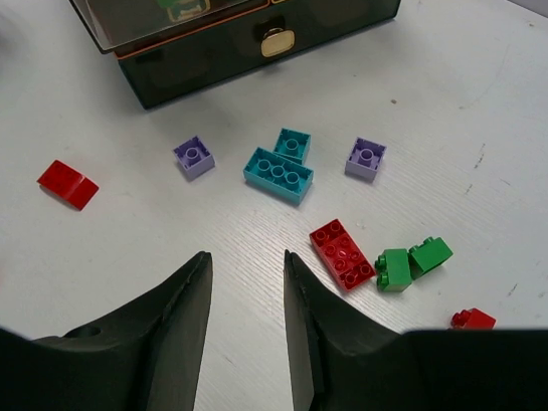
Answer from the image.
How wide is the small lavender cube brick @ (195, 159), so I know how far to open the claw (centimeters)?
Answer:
Roughly 3.3 centimeters
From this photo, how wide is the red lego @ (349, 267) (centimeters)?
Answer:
Roughly 3.4 centimeters
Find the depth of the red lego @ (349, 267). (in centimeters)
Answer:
Roughly 35.4 centimeters
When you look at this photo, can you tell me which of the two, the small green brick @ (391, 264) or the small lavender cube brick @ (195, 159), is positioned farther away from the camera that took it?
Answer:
The small lavender cube brick
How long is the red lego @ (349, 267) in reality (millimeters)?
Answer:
Roughly 63 millimeters
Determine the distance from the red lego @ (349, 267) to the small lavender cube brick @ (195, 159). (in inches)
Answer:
Roughly 7.5 inches
